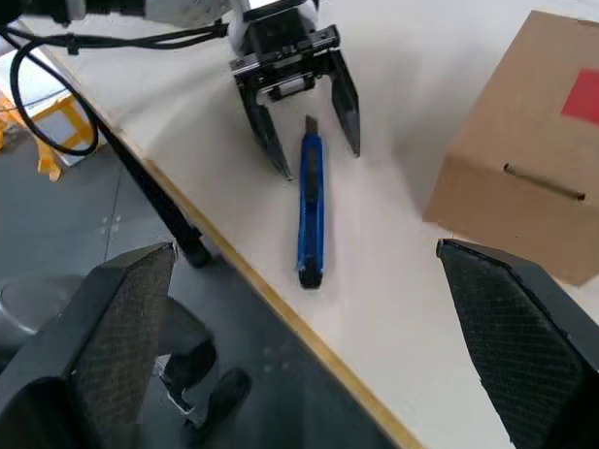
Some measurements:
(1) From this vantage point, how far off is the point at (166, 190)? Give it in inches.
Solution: About 10.9 inches.
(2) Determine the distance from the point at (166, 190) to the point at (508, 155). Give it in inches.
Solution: About 8.6 inches.
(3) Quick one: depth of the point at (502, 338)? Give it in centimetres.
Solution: About 7.6 centimetres.
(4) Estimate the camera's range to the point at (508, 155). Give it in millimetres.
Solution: About 188 millimetres.
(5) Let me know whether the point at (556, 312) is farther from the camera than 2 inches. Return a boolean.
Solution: True
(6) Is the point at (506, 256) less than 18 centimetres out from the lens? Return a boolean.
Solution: True
